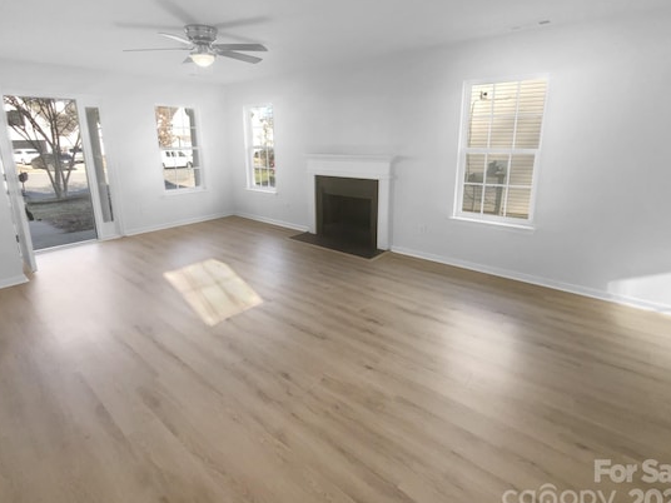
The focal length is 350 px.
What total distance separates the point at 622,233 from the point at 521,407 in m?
2.26

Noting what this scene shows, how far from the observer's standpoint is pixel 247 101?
244 inches

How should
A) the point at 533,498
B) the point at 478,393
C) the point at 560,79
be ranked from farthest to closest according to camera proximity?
the point at 560,79 → the point at 478,393 → the point at 533,498

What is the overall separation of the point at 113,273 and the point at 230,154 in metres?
3.62

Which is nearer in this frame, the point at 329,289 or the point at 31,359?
the point at 31,359

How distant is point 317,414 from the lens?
2.09m

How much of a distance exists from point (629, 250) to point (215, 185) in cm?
635

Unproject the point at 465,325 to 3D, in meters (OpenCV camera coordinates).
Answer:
(1.10, 0.63, 3.05)

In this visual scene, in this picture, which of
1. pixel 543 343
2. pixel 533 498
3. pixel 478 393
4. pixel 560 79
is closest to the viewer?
pixel 533 498

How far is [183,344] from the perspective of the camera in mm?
2734

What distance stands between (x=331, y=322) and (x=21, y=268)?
12.1ft

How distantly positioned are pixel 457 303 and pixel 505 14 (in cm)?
262

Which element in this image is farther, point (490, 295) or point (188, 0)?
point (490, 295)

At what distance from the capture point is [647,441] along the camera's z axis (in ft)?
6.44

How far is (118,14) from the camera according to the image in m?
2.73

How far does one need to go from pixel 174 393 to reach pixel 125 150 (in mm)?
4736

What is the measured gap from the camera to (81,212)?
7163 millimetres

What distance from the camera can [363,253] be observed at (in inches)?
189

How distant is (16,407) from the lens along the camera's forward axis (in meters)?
2.09

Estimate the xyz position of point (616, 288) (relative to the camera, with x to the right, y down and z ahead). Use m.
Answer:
(2.70, 0.34, 3.47)

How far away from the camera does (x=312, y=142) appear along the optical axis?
5479 mm

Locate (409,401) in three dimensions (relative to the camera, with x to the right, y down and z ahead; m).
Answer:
(0.45, 0.91, 2.20)

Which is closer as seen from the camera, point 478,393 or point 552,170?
point 478,393
